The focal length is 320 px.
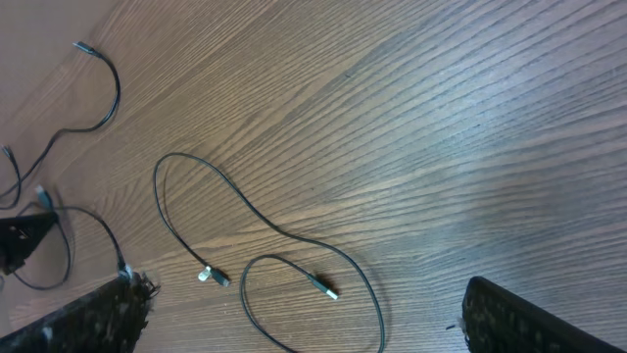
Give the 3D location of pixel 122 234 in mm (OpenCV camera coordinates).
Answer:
(-299, 95, 502)

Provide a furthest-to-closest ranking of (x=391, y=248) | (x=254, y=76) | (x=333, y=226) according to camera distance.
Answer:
1. (x=254, y=76)
2. (x=333, y=226)
3. (x=391, y=248)

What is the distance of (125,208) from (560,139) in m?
0.546

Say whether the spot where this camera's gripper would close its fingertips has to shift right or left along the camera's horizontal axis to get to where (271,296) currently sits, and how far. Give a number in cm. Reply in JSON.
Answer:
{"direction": "left", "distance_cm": 4.5}

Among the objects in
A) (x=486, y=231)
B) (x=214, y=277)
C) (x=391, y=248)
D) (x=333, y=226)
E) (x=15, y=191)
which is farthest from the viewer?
(x=15, y=191)

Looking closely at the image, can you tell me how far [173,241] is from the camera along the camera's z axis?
0.445m

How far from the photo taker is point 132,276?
1.630 ft

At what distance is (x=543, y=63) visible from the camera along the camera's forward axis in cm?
23.4

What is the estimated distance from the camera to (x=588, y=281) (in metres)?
0.231

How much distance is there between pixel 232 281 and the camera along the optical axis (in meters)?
0.398

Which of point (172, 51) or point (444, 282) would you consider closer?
point (444, 282)

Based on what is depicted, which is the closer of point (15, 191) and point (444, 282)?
point (444, 282)

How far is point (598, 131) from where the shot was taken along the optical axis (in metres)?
0.222

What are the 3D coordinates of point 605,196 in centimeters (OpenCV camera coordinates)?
(20.9, 1.5, 22.3)

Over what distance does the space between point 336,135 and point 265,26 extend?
0.483ft

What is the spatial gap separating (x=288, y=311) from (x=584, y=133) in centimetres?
31.8

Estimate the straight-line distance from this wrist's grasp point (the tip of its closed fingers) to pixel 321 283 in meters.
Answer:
0.248

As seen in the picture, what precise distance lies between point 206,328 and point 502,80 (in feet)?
1.454

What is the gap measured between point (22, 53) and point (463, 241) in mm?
829

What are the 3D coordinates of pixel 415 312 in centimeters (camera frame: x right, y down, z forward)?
(9.7, 12.7, 29.3)

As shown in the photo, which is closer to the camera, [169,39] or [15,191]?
[169,39]

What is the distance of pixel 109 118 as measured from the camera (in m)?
0.496

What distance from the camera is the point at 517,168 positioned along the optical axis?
247 millimetres

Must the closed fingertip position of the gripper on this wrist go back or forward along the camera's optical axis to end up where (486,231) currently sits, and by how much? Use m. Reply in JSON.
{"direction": "forward", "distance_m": 0.166}

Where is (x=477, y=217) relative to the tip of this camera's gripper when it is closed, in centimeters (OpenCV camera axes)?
(13.9, 0.0, 16.8)

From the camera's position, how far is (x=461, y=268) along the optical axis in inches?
10.68

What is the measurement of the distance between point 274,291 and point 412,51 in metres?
0.290
